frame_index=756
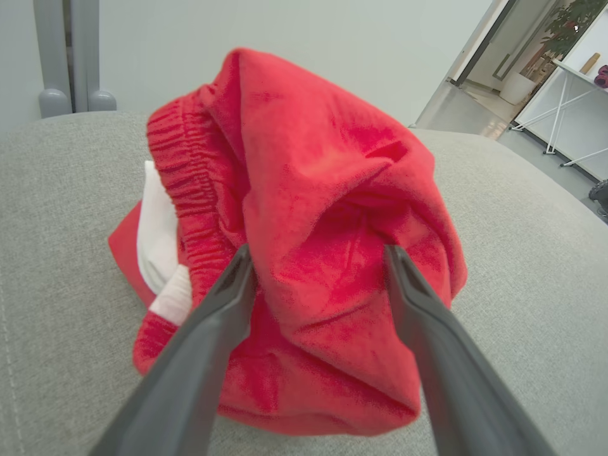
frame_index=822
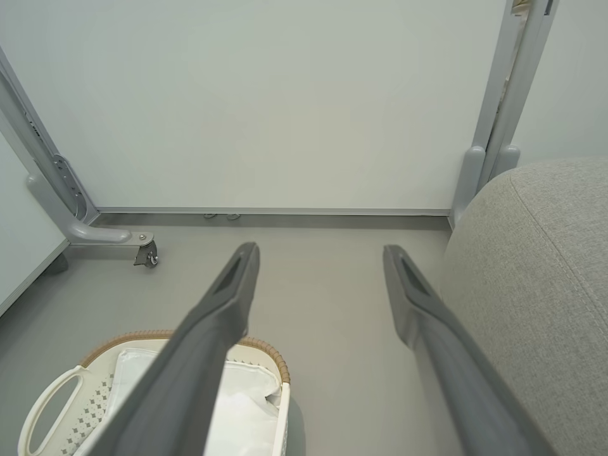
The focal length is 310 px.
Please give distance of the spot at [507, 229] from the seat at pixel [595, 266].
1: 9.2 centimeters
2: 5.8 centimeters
1
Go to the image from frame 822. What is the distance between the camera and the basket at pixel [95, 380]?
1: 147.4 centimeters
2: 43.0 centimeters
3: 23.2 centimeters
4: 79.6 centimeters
2
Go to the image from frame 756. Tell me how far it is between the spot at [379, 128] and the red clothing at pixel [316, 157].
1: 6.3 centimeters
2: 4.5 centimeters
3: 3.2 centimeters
3
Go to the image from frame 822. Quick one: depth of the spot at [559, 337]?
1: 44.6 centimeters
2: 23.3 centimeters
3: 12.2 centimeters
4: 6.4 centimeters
2
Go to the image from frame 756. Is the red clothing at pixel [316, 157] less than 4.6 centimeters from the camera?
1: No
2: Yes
1
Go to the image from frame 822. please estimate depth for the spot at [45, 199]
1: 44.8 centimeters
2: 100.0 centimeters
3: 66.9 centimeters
3
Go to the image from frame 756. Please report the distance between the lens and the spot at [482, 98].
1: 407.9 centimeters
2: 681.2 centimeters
1
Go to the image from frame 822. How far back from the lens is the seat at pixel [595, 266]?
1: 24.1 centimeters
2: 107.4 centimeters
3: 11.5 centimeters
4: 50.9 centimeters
1
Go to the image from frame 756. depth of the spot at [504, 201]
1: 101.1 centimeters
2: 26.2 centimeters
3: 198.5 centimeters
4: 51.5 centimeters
4
